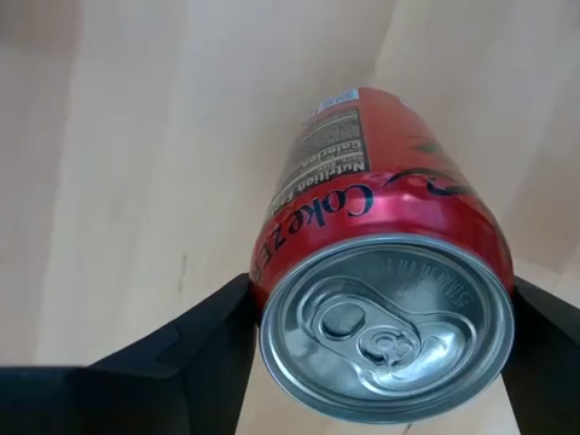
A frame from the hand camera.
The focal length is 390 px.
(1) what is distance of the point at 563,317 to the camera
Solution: approx. 0.071 m
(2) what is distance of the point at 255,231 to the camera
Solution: approx. 0.216 m
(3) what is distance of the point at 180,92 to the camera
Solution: approx. 0.199 m
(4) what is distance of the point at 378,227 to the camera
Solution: approx. 0.075 m
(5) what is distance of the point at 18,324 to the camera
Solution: approx. 0.243 m
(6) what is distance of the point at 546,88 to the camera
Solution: approx. 0.184 m
